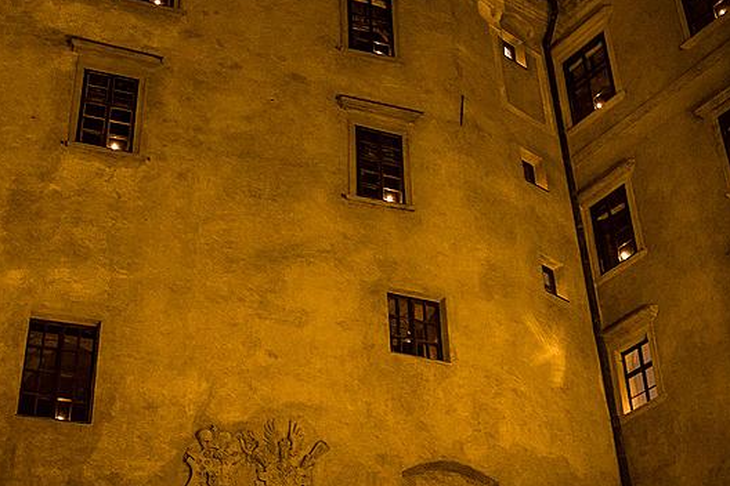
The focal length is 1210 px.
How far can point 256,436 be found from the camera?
2057cm

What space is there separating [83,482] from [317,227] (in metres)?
6.81

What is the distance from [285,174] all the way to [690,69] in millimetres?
9002

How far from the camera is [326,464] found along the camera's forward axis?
2081 cm

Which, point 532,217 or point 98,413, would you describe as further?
point 532,217

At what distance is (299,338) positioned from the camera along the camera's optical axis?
21882 mm

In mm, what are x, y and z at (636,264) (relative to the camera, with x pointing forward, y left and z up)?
(25245, -5695, -449)

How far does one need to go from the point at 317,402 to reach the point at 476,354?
355 centimetres

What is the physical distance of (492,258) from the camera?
81.0 feet

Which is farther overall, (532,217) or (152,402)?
(532,217)

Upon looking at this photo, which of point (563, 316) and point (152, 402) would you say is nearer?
point (152, 402)

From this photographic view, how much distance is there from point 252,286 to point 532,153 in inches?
329

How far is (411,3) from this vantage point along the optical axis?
2771 cm

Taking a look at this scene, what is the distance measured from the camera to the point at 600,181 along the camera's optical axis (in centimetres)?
2665

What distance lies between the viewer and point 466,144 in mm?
25973

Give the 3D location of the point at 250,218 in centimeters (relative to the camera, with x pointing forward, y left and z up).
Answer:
(2289, 215, 46)

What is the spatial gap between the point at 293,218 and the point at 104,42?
5203 mm

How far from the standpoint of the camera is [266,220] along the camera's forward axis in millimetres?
22983

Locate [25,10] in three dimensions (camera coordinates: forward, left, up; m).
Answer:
(23.64, 6.64, 4.56)

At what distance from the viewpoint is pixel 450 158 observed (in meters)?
25.5

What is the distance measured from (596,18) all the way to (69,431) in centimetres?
1598
